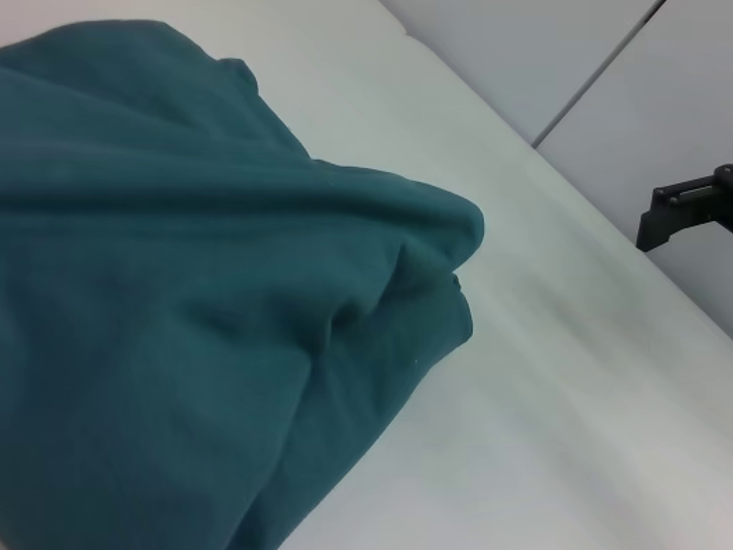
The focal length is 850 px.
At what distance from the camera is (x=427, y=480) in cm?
34.3

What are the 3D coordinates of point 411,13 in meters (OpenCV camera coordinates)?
(0.050, -0.286, 0.942)

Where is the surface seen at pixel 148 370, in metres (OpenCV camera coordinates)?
(-0.058, 0.026, 0.228)

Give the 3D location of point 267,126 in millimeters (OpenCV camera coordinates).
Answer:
(-45, -68, 393)

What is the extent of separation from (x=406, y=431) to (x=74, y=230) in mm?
169

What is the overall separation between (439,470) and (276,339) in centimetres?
11.0

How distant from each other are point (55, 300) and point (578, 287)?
481mm

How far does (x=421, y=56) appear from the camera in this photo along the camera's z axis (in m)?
0.878

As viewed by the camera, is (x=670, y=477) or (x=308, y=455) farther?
(x=670, y=477)

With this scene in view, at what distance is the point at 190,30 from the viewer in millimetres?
541

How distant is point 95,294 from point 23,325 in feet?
0.071

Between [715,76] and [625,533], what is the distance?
535 mm

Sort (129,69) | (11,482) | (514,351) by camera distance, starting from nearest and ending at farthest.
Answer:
1. (11,482)
2. (129,69)
3. (514,351)

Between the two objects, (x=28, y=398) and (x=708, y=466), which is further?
(x=708, y=466)

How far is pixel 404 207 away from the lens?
1.161ft

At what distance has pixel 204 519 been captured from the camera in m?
0.221

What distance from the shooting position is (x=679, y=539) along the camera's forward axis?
17.38 inches

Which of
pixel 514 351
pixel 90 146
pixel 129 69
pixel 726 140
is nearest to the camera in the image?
pixel 90 146

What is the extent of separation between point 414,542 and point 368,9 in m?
0.683

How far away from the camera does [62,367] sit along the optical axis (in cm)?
22.0

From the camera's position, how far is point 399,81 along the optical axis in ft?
2.485

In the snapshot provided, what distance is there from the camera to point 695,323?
77.9cm

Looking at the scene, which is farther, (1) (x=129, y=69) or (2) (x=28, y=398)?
(1) (x=129, y=69)
